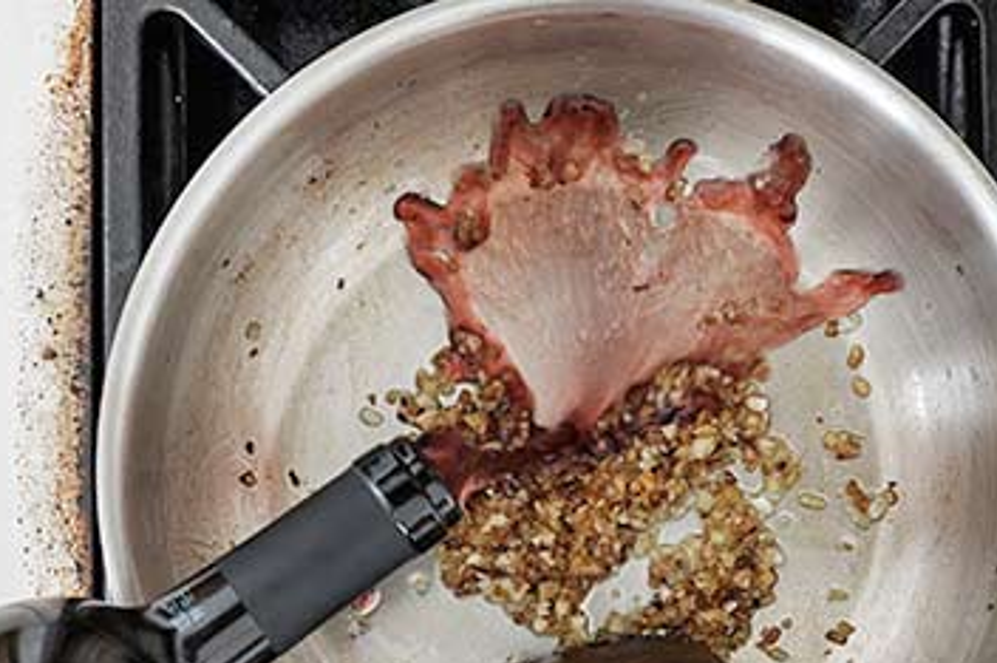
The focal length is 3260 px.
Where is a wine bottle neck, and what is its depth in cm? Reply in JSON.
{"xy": [304, 568], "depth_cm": 83.8}
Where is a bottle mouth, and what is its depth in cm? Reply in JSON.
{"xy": [412, 491], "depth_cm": 84.1}
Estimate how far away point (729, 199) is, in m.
1.04
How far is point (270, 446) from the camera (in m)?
1.03
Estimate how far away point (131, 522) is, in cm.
96.5
